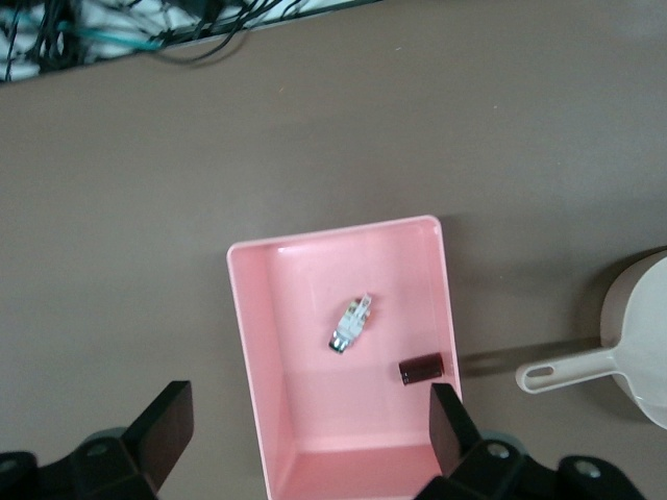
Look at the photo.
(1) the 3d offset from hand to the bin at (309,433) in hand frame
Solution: 30 mm to the left, 227 mm down and 387 mm forward, relative to the hand.
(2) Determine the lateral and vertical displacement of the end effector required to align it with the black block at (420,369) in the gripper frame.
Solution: To center the black block at (420,369) on the tool axis, the gripper moves 117 mm to the right and 116 mm down.
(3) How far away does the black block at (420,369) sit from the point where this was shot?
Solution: That's 517 mm.
